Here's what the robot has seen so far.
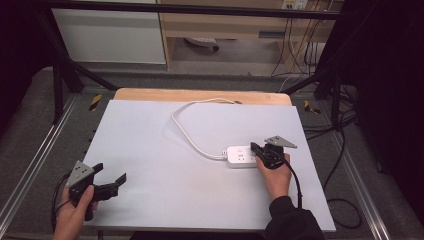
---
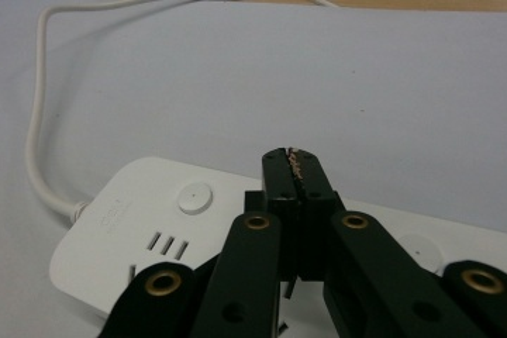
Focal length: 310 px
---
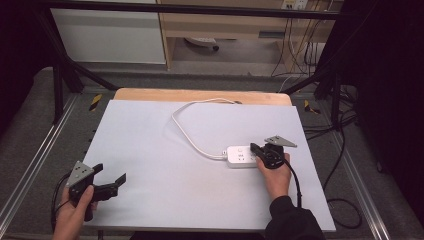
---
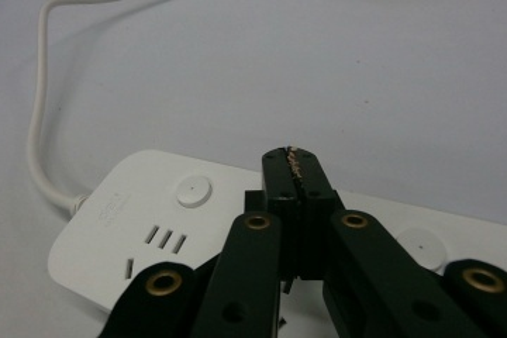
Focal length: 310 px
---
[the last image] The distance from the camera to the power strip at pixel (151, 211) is 0.126m.
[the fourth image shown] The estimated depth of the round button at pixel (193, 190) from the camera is 0.128m.
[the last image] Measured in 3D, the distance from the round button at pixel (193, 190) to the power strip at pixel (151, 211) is 0.019m.
